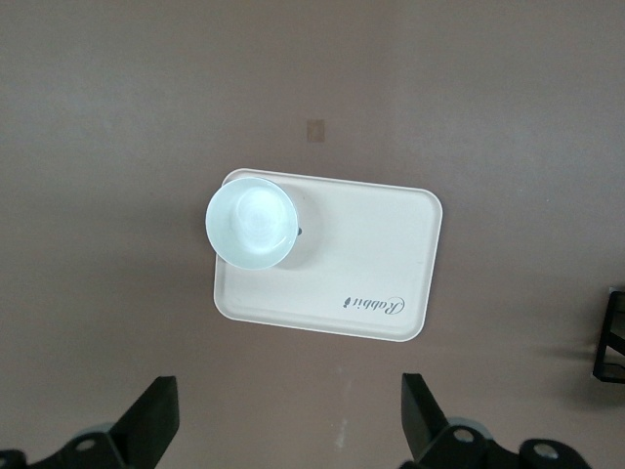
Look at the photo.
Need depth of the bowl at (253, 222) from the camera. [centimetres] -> The bowl at (253, 222) sits about 52.5 cm away.
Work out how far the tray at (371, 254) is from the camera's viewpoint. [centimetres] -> 53.6 cm or so.
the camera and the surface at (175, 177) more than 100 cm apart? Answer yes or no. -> No
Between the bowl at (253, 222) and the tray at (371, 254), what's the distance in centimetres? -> Roughly 17.2 cm in a straight line.
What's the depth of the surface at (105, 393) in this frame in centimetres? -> 60.1 cm or so.
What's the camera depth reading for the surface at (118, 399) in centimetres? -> Looks like 60.1 cm.
